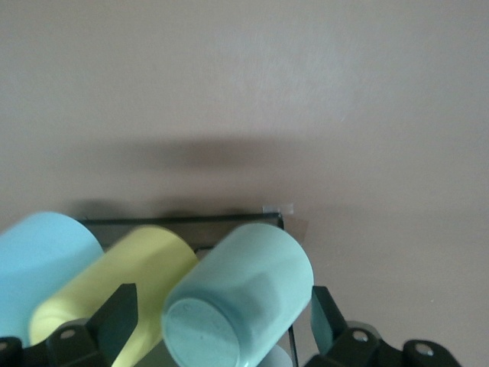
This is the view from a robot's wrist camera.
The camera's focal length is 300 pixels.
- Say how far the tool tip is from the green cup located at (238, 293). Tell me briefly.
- My estimate: 1.2 cm.
